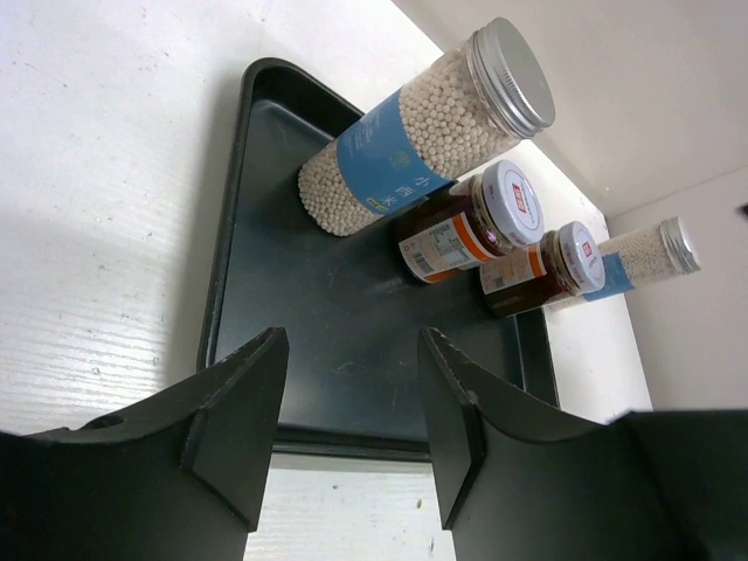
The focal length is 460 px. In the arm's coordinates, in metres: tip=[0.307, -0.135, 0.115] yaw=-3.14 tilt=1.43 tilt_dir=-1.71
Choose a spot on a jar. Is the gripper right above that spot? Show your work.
Jar: pixel (482, 99)
Spot straight below the gripper: (202, 396)
Gap right in the image ≈ 0.046 m
Gap up in the image ≈ 0.122 m
Image right, in the arm's axes = (cos(yaw), sin(yaw)) = (cos(-3.14), sin(-3.14)) = (-1.000, -0.002)
Image up, in the arm's axes = (-sin(yaw), cos(yaw)) = (0.002, -1.000)
Move = gap right × image right + gap up × image up = 0.046 × (-1.000, -0.002) + 0.122 × (0.002, -1.000) = (-0.046, -0.122) m
Target = tip + move = (0.307, -0.135) + (-0.046, -0.122) = (0.261, -0.257) m
Distance to move = √((-0.046)² + (-0.122)²) = 0.130 m
Lined up (within 0.02 m)? 0.130 ≥ 0.02, so no
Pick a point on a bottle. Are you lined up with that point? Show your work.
Bottle: pixel (562, 268)
Spot straight below the gripper: (202, 396)
Gap right in the image ≈ 0.242 m
Gap up in the image ≈ 0.133 m
Image right, in the arm's axes = (cos(yaw), sin(yaw)) = (cos(-3.14), sin(-3.14)) = (-1.000, -0.002)
Image up, in the arm's axes = (-sin(yaw), cos(yaw)) = (0.002, -1.000)
Move = gap right × image right + gap up × image up = 0.242 × (-1.000, -0.002) + 0.133 × (0.002, -1.000) = (-0.242, -0.133) m
Target = tip + move = (0.307, -0.135) + (-0.242, -0.133) = (0.065, -0.268) m
Distance to move = √((-0.242)² + (-0.133)²) = 0.276 m
Lined up (within 0.02 m)? 0.276 ≥ 0.02, so no
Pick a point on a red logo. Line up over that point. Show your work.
Red logo: pixel (518, 189)
Spot straight below the gripper: (202, 396)
Gap right in the image ≈ 0.150 m
Gap up in the image ≈ 0.151 m
Image right, in the arm's axes = (cos(yaw), sin(yaw)) = (cos(-3.14), sin(-3.14)) = (-1.000, -0.002)
Image up, in the arm's axes = (-sin(yaw), cos(yaw)) = (0.002, -1.000)
Move = gap right × image right + gap up × image up = 0.150 × (-1.000, -0.002) + 0.151 × (0.002, -1.000) = (-0.150, -0.151) m
Target = tip + move = (0.307, -0.135) + (-0.150, -0.151) = (0.157, -0.286) m
Distance to move = √((-0.150)² + (-0.151)²) = 0.213 m
Lined up to begin with (within 0.02 m)? 0.213 ≥ 0.02, so no
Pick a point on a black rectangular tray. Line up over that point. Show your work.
Black rectangular tray: pixel (352, 309)
Spot straight below the gripper: (202, 396)
Gap right in the image ≈ 0.089 m
Gap up in the image ≈ 0.074 m
Image right, in the arm's axes = (cos(yaw), sin(yaw)) = (cos(-3.14), sin(-3.14)) = (-1.000, -0.002)
Image up, in the arm's axes = (-sin(yaw), cos(yaw)) = (0.002, -1.000)
Move = gap right × image right + gap up × image up = 0.089 × (-1.000, -0.002) + 0.074 × (0.002, -1.000) = (-0.089, -0.074) m
Target = tip + move = (0.307, -0.135) + (-0.089, -0.074) = (0.218, -0.209) m
Distance to move = √((-0.089)² + (-0.074)²) = 0.116 m
Lined up to begin with (within 0.02 m)? 0.116 ≥ 0.02, so no
